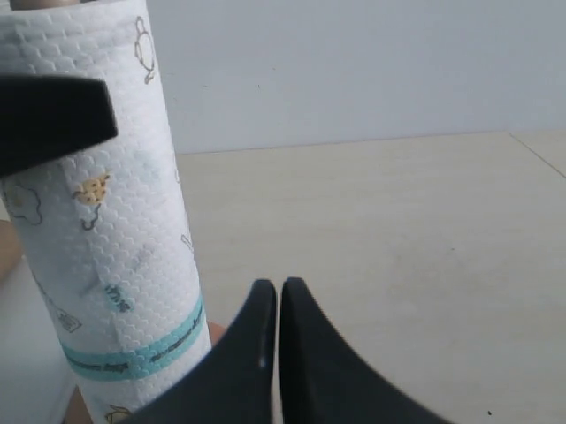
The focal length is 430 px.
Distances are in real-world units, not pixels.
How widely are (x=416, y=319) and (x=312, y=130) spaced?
0.38 meters

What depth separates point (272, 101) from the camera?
649 mm

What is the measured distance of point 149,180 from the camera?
145 millimetres

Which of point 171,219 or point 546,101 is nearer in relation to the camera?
point 171,219

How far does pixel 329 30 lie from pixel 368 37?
55 millimetres

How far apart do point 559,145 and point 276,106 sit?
41.1 centimetres

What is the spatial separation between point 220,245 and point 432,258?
0.719 feet

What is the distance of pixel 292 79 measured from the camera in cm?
63.2

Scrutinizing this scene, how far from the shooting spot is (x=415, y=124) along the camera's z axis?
674 mm

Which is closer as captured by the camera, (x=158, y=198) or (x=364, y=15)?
(x=158, y=198)

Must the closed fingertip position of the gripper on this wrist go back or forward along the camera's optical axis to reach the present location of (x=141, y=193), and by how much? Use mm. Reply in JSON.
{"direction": "forward", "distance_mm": 23}

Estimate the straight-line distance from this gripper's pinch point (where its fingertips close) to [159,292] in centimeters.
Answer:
5.8

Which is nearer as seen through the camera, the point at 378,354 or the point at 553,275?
the point at 378,354

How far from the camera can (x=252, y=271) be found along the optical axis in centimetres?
43.2

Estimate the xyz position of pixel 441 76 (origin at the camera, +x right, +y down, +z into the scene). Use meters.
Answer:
(0.231, -0.169, 0.634)

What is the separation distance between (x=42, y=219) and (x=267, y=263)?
0.32 metres

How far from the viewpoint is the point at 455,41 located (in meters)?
0.61

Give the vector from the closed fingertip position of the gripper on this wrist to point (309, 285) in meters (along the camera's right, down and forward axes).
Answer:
(0.026, 0.055, 0.288)

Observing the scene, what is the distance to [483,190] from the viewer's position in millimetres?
537

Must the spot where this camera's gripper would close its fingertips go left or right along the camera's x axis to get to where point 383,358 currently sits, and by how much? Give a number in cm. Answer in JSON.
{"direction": "right", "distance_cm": 7.8}

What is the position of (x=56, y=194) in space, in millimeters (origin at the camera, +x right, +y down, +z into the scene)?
(-67, 0, 131)

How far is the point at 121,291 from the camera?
0.492ft

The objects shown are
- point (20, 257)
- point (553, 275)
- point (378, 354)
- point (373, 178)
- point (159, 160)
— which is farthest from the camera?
point (373, 178)

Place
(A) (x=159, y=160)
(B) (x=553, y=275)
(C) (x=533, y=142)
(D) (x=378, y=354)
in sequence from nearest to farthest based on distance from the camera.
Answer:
(A) (x=159, y=160) < (D) (x=378, y=354) < (B) (x=553, y=275) < (C) (x=533, y=142)

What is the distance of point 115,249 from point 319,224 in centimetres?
36.6

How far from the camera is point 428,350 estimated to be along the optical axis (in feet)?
1.10

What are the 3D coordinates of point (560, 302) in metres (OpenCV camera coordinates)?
(0.235, 0.092, 0.371)
